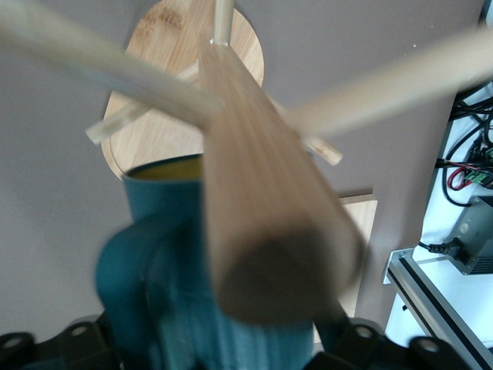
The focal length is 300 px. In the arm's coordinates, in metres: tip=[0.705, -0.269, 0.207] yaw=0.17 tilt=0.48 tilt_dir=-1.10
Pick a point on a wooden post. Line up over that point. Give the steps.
Wooden post: at (262, 216)
Where the gripper would land: (210, 147)
Gap right in the picture ≈ 0.005 m
Gap up in the picture ≈ 0.102 m, after correcting for the viewing angle (in raw pixels, the point is below the landing spot)
Picture right, in the arm's axes = (cos(yaw), sin(yaw)) = (cos(0.17), sin(0.17)) = (0.986, 0.169)
Picture up, in the arm's axes = (-sin(yaw), cos(yaw)) = (-0.169, 0.986)
Move = gap right × picture right + gap up × picture up = 0.005 × (0.986, 0.169) + 0.102 × (-0.169, 0.986) = (-0.012, 0.101) m
Target = tip + move = (0.705, -0.269) + (-0.012, 0.101) = (0.693, -0.168) m
Distance to move = √((-0.012)² + 0.101²) = 0.102 m
Already lined up (within 0.02 m)? 0.102 ≥ 0.02, so no
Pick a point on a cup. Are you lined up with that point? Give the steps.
Cup: at (193, 309)
Where the gripper would land: (210, 147)
Gap right in the picture ≈ -0.015 m
Gap up in the picture ≈ 0.046 m, after correcting for the viewing angle (in raw pixels, the point is below the landing spot)
Picture right, in the arm's axes = (cos(yaw), sin(yaw)) = (cos(0.17), sin(0.17)) = (0.986, 0.169)
Picture up, in the arm's axes = (-sin(yaw), cos(yaw)) = (-0.169, 0.986)
Move = gap right × picture right + gap up × picture up = -0.015 × (0.986, 0.169) + 0.046 × (-0.169, 0.986) = (-0.023, 0.043) m
Target = tip + move = (0.705, -0.269) + (-0.023, 0.043) = (0.682, -0.226) m
Distance to move = √((-0.023)² + 0.043²) = 0.049 m
Lined up (within 0.02 m)? 0.049 ≥ 0.02, so no
